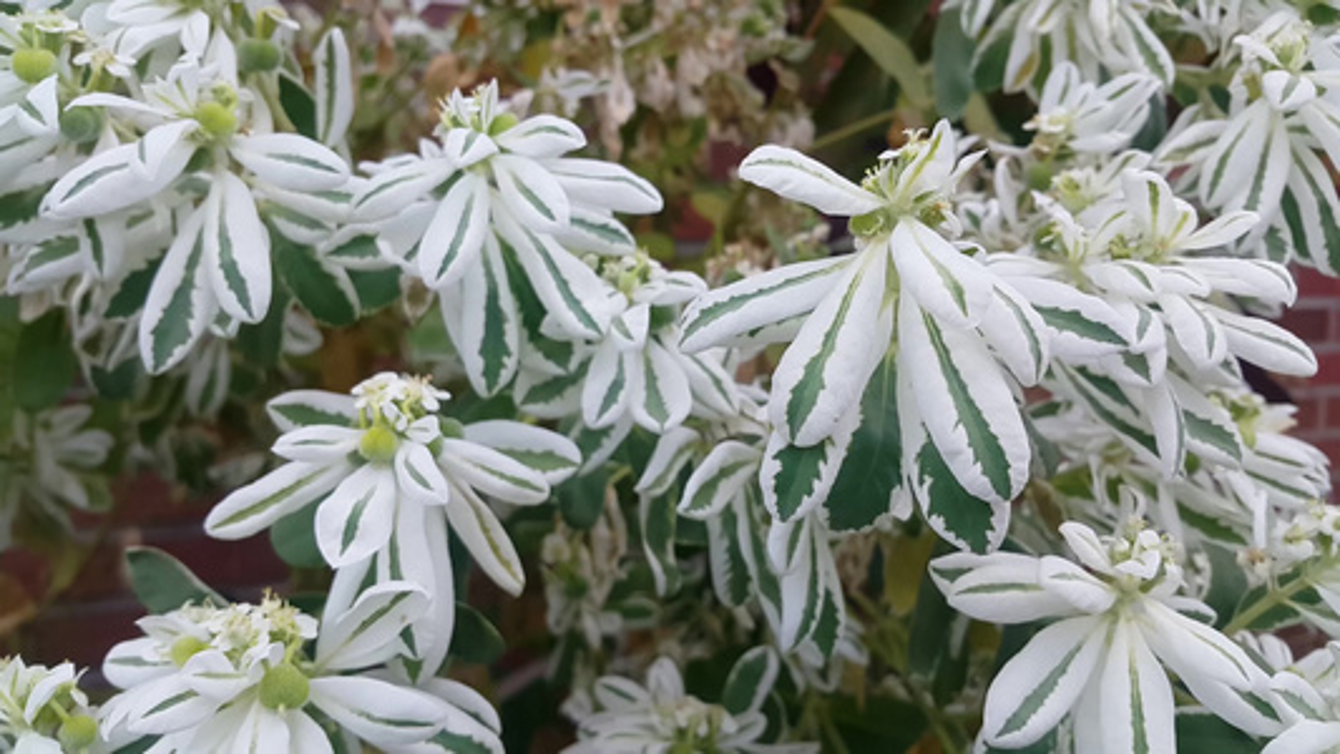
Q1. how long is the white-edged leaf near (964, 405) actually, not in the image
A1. 59 millimetres

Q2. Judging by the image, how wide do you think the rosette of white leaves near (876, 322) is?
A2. 114 millimetres

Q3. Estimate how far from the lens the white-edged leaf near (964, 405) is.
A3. 521 millimetres

